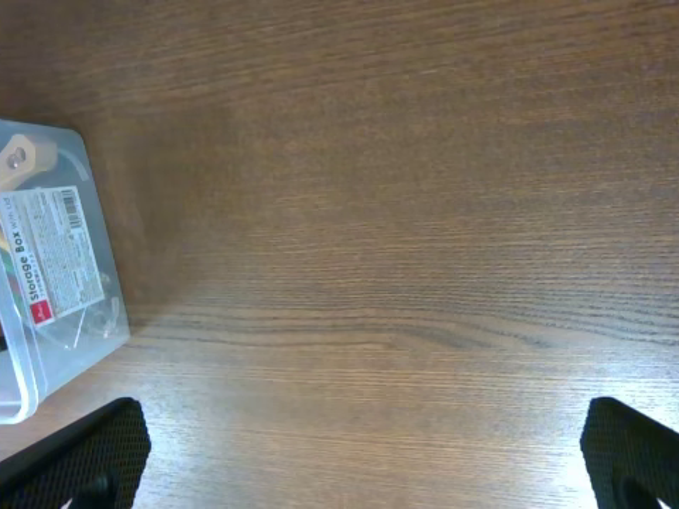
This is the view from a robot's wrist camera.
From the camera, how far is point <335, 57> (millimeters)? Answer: About 275mm.
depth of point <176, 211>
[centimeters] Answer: About 33.0cm.
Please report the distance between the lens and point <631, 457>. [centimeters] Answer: About 7.6cm.
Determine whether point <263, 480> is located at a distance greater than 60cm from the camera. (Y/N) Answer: N.
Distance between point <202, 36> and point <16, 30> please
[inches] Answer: About 5.9in.
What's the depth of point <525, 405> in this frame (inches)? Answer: About 11.4in.
